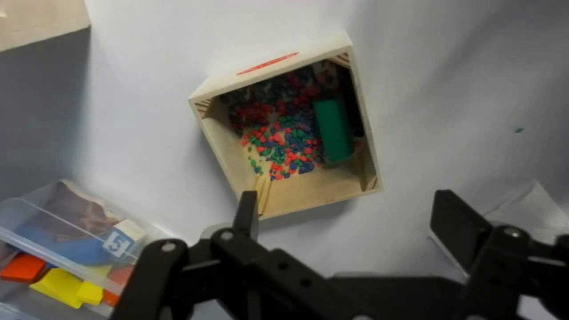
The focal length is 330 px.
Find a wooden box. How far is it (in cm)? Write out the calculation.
Position in the image: (340, 182)
Endpoints: (267, 61), (305, 208)
Span in the image = √((305 − 267)² + (208 − 61)²) = 152 px
Physical span ≈ 13.6 cm
Distance from the camera = focal length × physical span / span in the image = 330 × 13.6 / 152 = 29.5 cm
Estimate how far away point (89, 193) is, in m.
0.39
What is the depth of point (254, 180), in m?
0.35
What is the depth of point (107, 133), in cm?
34.7
